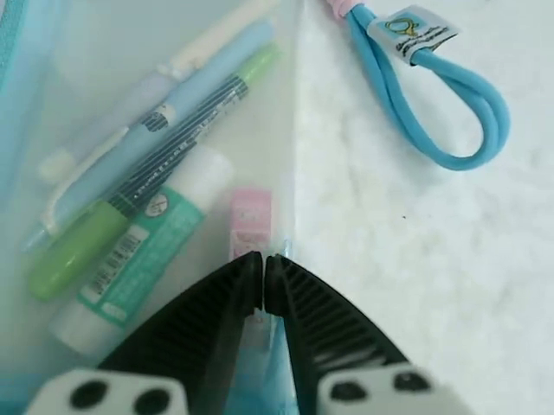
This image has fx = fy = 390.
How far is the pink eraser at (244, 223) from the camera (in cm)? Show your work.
Actual span ≈ 1.7 cm
Endpoints: (230, 223), (271, 224)
Apparent span = √((271 - 230)² + (224 - 223)²) = 41 px
Depth = focal length · actual span / apparent span = 390 · 1.7 / 41 = 16.2 cm
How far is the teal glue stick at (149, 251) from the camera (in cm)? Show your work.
Actual span ≈ 9.0 cm
Endpoints: (73, 347), (224, 158)
Apparent span = √((224 - 73)² + (347 - 158)²) = 242 px
Depth = focal length · actual span / apparent span = 390 · 9.0 / 242 = 14.5 cm
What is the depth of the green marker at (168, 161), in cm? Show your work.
Actual span ≈ 14.5 cm
Endpoints: (32, 292), (273, 62)
Apparent span = √((273 - 32)² + (292 - 62)²) = 333 px
Depth = focal length · actual span / apparent span = 390 · 14.5 / 333 = 17.0 cm
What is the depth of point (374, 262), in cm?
16.8
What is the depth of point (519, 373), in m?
0.159
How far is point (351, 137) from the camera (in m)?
0.185
